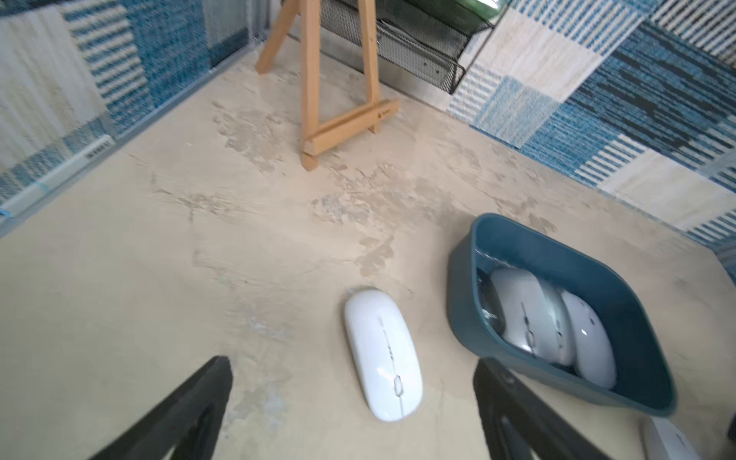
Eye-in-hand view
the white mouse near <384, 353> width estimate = 56 millimeters
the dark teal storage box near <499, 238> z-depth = 342 millimeters
